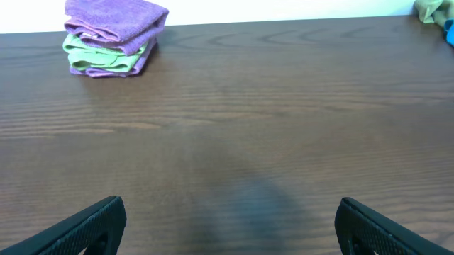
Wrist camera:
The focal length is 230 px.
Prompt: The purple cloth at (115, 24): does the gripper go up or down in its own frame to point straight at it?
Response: up

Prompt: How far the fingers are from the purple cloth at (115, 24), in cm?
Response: 37.7 centimeters

